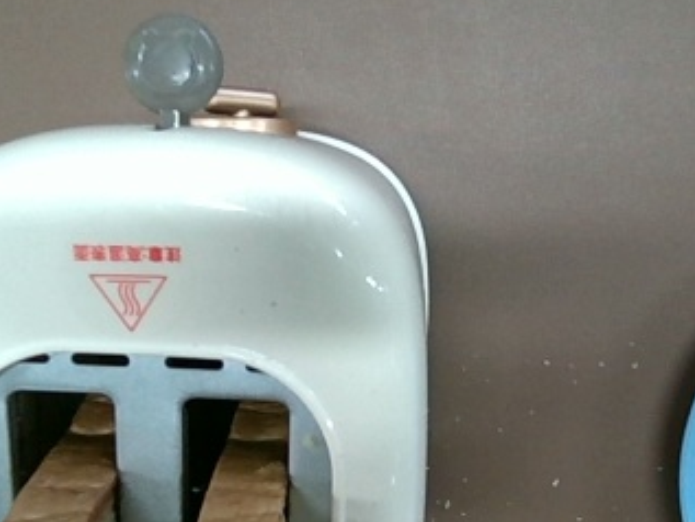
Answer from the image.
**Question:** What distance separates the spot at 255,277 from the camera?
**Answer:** Approximately 189 mm.

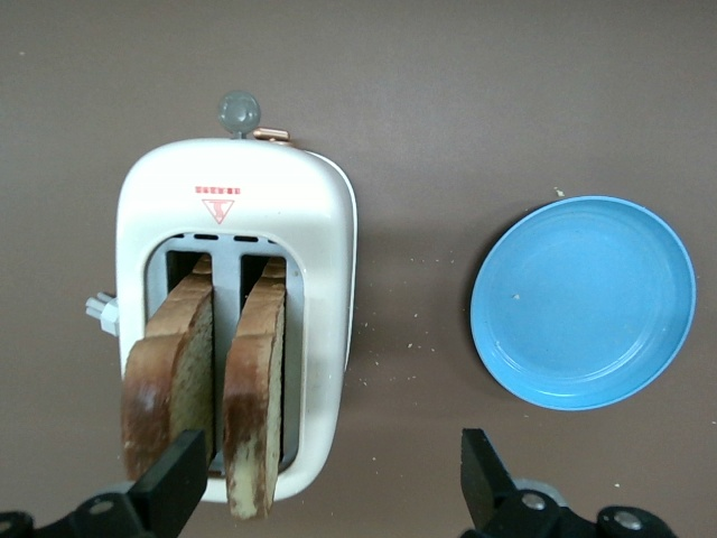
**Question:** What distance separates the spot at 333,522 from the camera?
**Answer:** Approximately 456 mm.

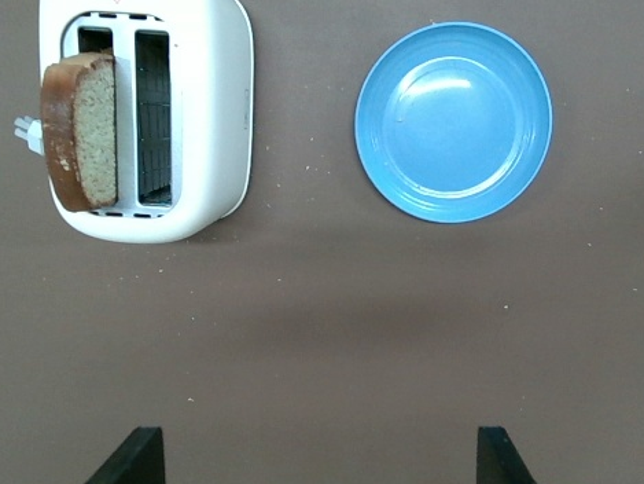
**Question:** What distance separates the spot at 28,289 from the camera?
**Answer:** Approximately 611 mm.

